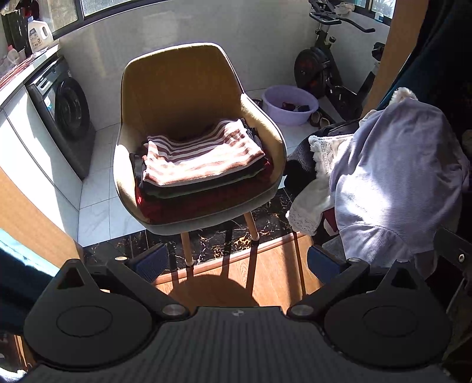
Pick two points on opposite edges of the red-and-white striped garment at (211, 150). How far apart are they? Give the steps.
Real span ≈ 34.5 cm
Edge pixels: (145, 165), (254, 141)
Span in pixels = √((254 - 145)² + (165 - 141)²) = 112 px
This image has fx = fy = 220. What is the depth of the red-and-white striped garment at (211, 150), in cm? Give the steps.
Distance = focal length · real span / span in pixels = 220 · 34.5 / 112 = 67.8 cm
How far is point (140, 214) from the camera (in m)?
0.61
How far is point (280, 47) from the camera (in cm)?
170.7
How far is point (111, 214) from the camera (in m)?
1.19
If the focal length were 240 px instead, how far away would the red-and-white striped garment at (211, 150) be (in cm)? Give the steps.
Distance = focal length · real span / span in pixels = 240 · 34.5 / 112 = 73.9 cm
